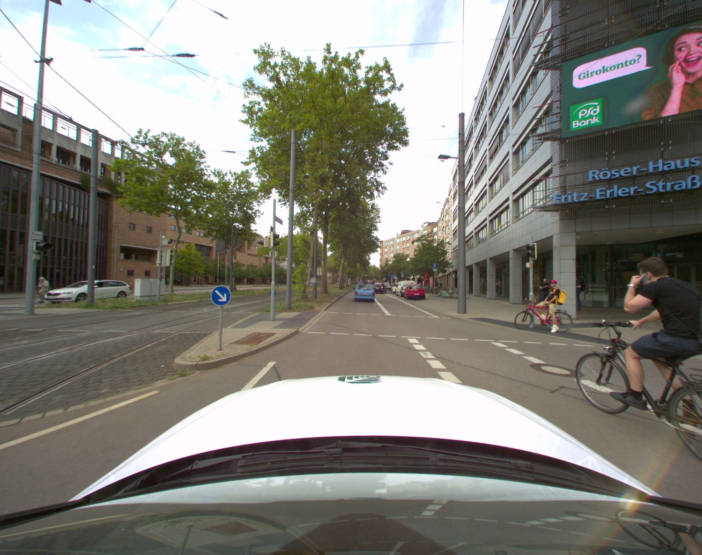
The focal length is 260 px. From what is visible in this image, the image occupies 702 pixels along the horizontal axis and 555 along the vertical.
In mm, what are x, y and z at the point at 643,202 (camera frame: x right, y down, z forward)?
(11660, -2947, 10668)

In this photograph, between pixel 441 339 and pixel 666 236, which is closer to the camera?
pixel 441 339

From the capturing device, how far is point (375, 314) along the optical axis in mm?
13083

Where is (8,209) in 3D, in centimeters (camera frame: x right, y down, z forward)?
(-3190, -598, 2409)

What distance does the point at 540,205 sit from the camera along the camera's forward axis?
13.9 m

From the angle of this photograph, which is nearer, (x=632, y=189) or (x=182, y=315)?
(x=632, y=189)

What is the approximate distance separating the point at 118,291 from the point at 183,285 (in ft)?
154

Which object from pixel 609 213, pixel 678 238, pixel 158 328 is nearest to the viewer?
pixel 158 328

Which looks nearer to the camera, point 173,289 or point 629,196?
point 629,196

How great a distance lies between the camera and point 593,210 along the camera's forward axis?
37.6ft

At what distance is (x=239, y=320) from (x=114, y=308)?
27.3 feet

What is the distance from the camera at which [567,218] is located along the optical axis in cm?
1191

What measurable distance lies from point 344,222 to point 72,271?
3193 cm

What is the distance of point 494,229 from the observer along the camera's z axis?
2263cm

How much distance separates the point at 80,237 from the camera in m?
30.4

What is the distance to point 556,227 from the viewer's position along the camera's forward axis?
12361mm

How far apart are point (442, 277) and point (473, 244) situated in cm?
3982

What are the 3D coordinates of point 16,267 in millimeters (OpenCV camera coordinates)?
(-31851, -832, 24639)

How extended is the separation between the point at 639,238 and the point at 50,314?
2800 cm

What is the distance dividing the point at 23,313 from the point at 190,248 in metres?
50.7

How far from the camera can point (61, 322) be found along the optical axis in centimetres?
993

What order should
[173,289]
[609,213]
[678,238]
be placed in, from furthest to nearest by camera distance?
[173,289] > [678,238] > [609,213]

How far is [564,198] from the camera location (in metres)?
10.9
